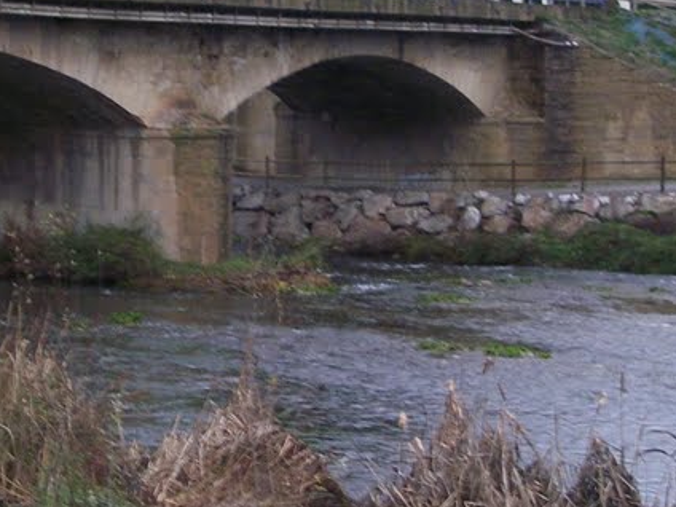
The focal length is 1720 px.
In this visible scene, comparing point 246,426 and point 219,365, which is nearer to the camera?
point 246,426

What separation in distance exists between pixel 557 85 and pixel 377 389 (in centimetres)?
2502

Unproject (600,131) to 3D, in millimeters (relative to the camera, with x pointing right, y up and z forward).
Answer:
(6473, 3027, 42862)

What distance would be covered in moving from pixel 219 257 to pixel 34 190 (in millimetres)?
4639

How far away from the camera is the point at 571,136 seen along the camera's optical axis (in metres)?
42.9

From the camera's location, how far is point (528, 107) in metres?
43.6

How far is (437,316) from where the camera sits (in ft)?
88.5

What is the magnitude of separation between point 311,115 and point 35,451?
38094 mm

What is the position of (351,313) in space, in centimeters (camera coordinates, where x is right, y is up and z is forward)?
(21, -94, 2707)

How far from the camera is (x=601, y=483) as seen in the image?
1072 cm

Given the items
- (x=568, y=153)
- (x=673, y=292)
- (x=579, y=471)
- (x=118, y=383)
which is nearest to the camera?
(x=579, y=471)

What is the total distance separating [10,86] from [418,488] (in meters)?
23.6

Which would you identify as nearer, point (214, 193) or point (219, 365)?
point (219, 365)

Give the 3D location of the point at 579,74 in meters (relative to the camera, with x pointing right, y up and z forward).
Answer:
(6.01, 4.48, 43.12)

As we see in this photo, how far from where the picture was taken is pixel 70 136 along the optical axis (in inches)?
1370

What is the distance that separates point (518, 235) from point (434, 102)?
756cm

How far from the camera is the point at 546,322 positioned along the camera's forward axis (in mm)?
26449

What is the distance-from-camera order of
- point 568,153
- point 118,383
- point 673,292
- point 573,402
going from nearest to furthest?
1. point 118,383
2. point 573,402
3. point 673,292
4. point 568,153

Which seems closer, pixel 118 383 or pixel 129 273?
pixel 118 383

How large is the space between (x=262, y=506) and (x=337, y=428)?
5.59 metres

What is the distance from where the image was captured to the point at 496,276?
33.8 metres

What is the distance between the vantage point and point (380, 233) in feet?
128

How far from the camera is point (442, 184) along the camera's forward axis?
40.9 metres
